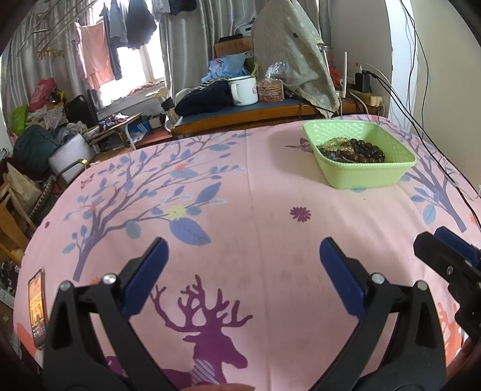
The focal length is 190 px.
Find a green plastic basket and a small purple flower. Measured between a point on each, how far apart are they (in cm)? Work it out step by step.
Green plastic basket: at (341, 175), depth ≈ 21.7 cm
Small purple flower: at (303, 215), depth ≈ 21.9 cm
Offset across the image ≈ 7.3 cm
Depth offset = 21.9 - 21.7 = 0.2 cm
Total distance = sqrt(offset across the image^2 + depth offset^2) = sqrt(7.3^2 + 0.2^2) = 7.3 cm
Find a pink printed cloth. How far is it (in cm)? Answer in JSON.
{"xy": [243, 207], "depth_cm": 24.7}
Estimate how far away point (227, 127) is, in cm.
50.4
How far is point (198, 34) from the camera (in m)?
1.092
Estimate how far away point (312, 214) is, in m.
0.217
